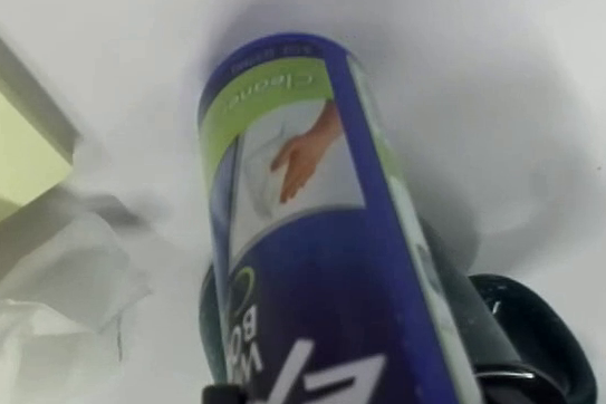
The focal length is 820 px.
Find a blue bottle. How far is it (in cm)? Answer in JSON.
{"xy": [345, 354], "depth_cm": 14.7}
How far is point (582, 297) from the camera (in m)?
0.350
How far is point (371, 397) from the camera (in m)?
0.140
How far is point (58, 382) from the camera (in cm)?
29.4
